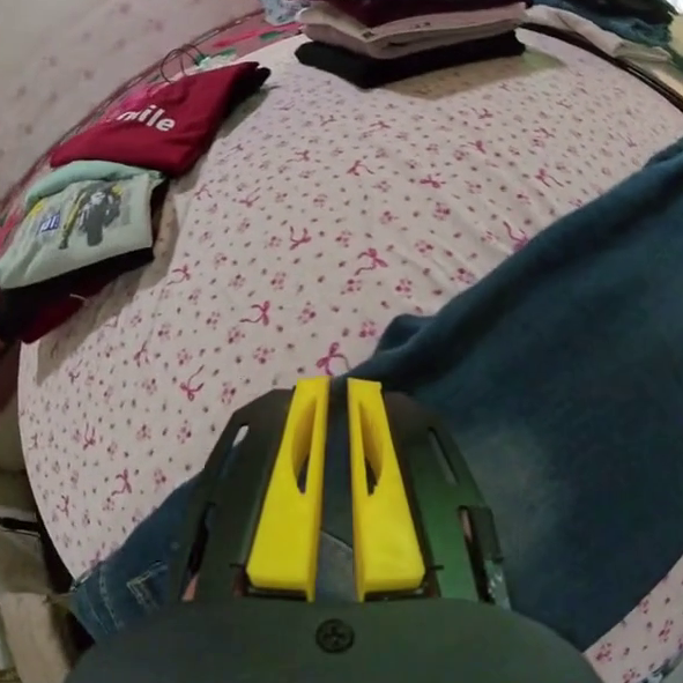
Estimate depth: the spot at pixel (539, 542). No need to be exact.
around 0.19 m
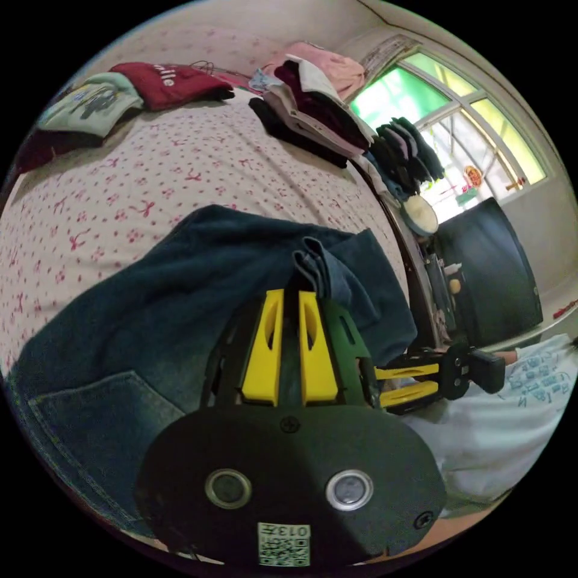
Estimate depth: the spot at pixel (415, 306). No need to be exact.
around 0.77 m
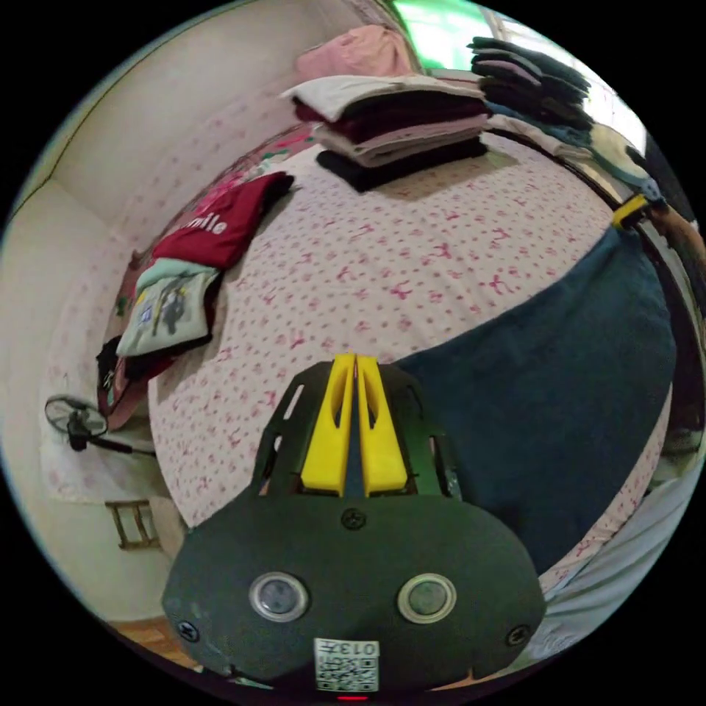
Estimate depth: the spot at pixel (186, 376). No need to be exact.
around 0.39 m
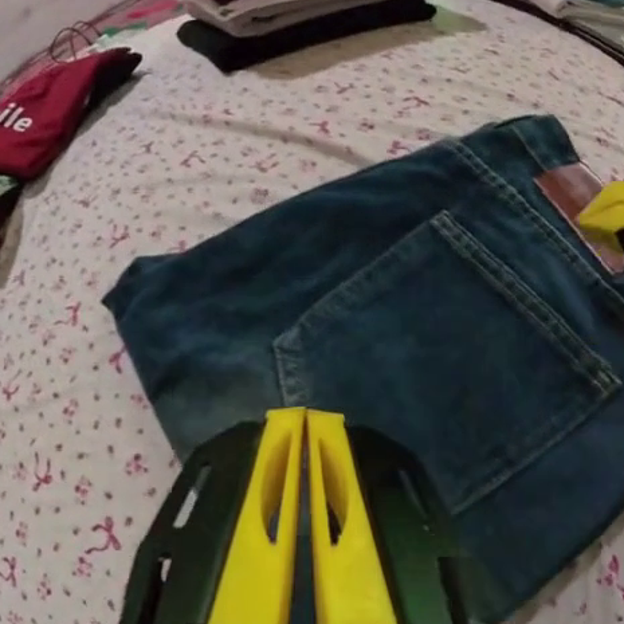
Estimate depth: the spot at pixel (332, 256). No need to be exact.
around 0.28 m
